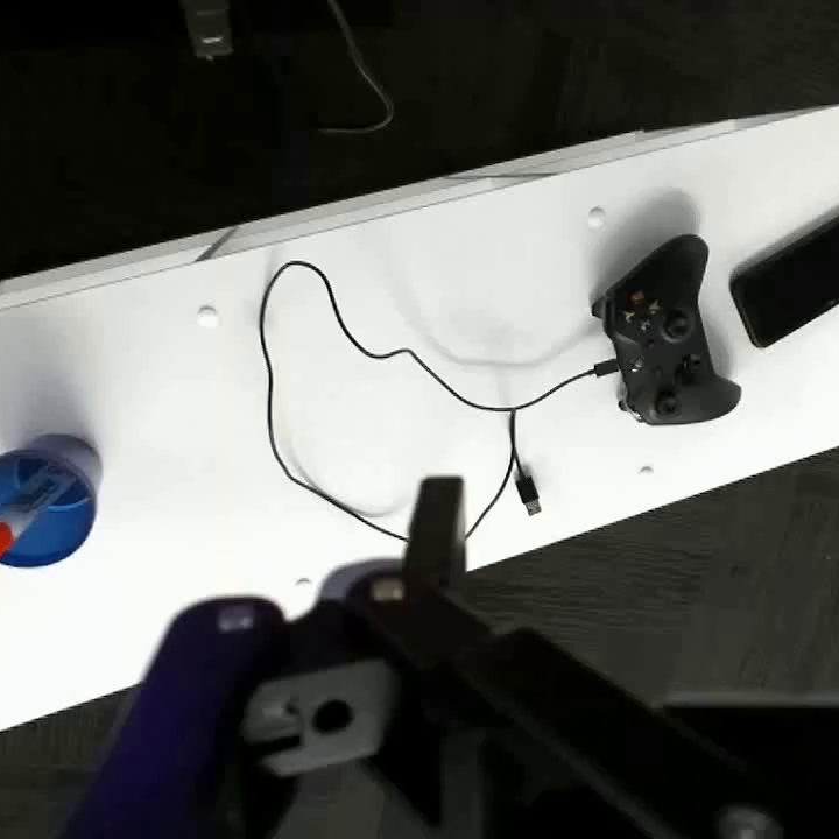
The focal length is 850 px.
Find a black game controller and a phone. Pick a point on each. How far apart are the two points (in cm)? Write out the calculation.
Black game controller: pixel (675, 388), depth ~ 68.1 cm
Phone: pixel (825, 266), depth ~ 73.6 cm
Difference in the image plane ~ 17.5 cm
Depth difference = 73.6 - 68.1 = 5.5 cm
Distance = sqrt(difference in the image plane**2 + depth difference**2) = sqrt(17.5**2 + 5.5**2) = 18.3 cm
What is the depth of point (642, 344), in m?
0.665
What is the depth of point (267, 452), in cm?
64.7
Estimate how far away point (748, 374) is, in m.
0.752
